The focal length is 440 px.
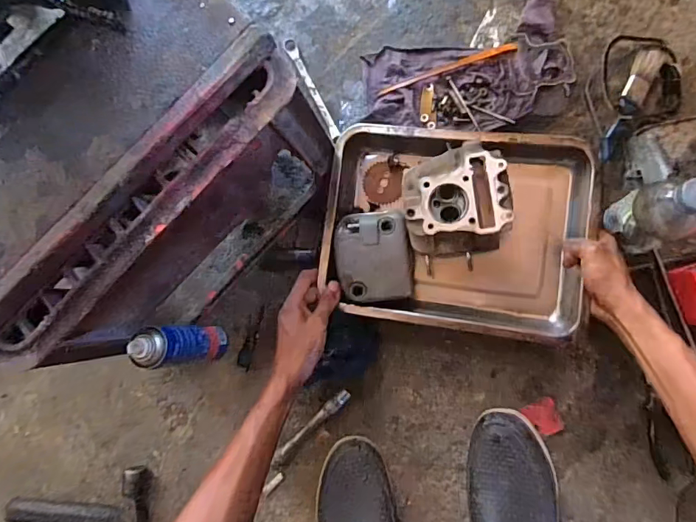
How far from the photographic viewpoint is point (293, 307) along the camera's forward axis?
586 millimetres

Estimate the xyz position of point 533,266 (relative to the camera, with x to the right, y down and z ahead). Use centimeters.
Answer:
(25.7, 0.6, 59.9)

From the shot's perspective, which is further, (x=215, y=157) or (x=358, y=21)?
(x=358, y=21)

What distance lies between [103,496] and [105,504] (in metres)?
0.013

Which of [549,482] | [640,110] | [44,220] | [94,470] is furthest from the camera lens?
[94,470]

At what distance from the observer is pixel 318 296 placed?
2.035ft

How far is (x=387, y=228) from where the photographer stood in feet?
1.893

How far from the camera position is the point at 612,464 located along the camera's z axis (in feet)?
1.966

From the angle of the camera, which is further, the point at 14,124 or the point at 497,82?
the point at 497,82

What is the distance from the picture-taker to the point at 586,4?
2.111 ft

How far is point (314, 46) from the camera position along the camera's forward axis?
73.1 cm

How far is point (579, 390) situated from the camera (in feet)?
2.009

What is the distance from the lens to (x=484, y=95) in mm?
652

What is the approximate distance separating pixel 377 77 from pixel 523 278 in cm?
38.8

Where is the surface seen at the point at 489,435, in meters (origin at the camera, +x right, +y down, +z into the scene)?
(0.185, 0.224, 0.584)

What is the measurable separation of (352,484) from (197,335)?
282mm

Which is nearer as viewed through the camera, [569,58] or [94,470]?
[569,58]

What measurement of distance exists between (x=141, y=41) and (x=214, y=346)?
403 millimetres

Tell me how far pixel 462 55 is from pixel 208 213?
46.1 cm

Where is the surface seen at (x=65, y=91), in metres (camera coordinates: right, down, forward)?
(-0.279, -0.171, 0.444)

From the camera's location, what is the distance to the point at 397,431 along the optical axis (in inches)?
25.70

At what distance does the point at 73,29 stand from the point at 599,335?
73.7 cm

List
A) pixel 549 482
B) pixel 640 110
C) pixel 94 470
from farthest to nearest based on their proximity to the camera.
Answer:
pixel 94 470, pixel 640 110, pixel 549 482
